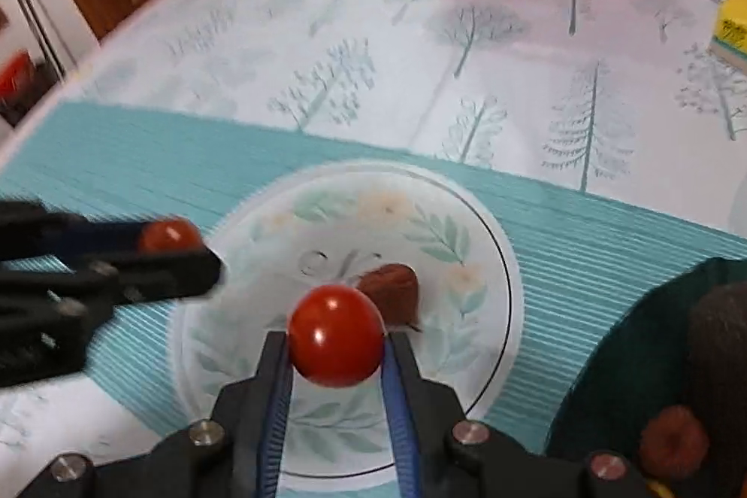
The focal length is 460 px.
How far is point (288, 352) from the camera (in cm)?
11.6
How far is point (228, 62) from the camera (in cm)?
44.1
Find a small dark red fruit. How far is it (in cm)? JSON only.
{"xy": [674, 443], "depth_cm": 13.1}
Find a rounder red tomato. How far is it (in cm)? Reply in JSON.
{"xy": [336, 336], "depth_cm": 11.2}
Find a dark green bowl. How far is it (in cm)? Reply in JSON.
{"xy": [590, 385], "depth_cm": 16.2}
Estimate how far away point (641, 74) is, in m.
0.291
